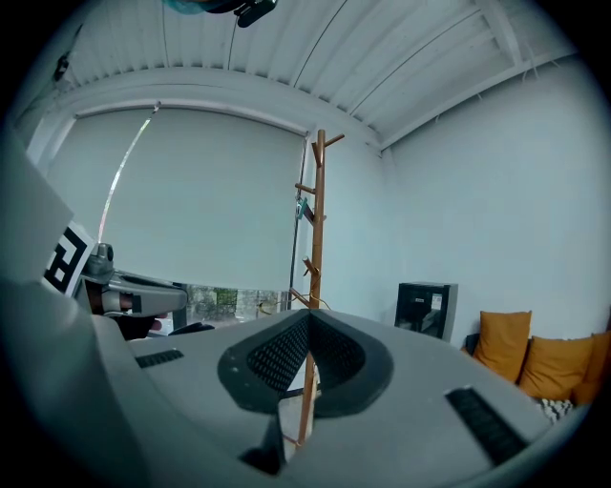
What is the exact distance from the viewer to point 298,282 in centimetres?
112.3

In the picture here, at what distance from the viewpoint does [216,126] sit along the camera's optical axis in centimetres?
103.8

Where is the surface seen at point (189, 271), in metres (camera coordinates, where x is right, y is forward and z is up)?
(-0.879, 0.877, -0.222)

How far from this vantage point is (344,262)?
1.204 m

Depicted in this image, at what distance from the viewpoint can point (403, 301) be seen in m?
0.957

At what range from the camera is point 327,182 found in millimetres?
1238

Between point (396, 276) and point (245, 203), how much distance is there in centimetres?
165.7

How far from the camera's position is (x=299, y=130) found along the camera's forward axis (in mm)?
1389

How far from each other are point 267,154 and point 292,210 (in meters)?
0.609

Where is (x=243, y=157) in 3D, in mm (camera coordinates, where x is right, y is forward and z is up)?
(-587, 1143, 766)

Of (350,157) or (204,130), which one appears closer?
(204,130)

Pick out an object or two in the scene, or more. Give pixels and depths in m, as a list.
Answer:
- stand [316, 220]: 0.478 m

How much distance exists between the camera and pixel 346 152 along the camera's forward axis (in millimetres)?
1411

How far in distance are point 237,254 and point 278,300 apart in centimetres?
59.4

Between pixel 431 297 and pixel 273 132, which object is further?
pixel 273 132

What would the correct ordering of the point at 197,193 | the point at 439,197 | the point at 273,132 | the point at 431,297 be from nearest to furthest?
the point at 431,297 → the point at 197,193 → the point at 439,197 → the point at 273,132

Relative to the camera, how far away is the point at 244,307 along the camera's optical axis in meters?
1.154

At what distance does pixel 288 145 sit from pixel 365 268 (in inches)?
58.63
